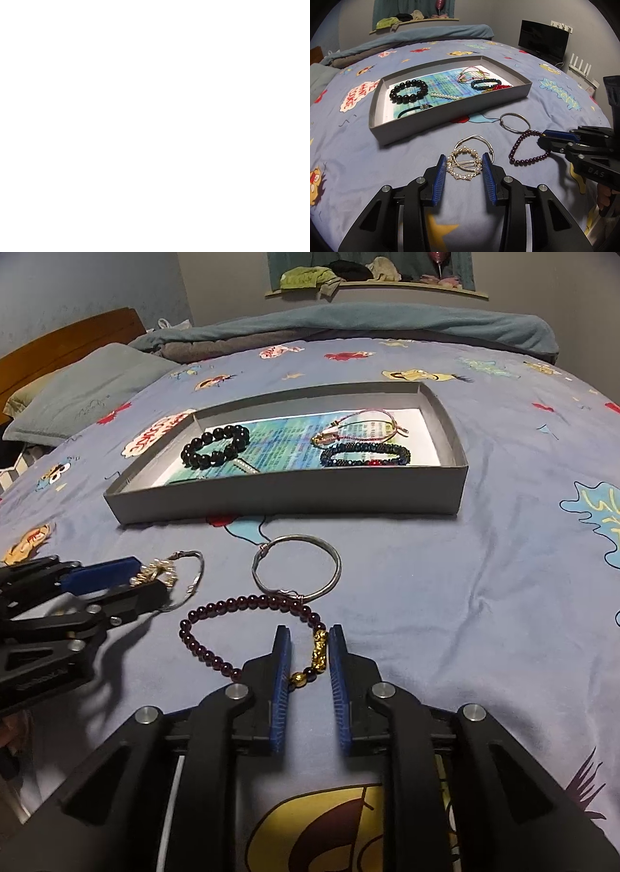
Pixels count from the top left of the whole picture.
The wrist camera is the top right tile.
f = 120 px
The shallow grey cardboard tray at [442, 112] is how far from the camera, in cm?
14.9
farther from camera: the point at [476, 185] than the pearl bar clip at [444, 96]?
nope
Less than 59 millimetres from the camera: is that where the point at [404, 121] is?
nope
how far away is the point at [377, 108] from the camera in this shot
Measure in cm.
16.3
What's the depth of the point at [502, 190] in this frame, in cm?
6.9
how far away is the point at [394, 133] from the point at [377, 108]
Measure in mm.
79
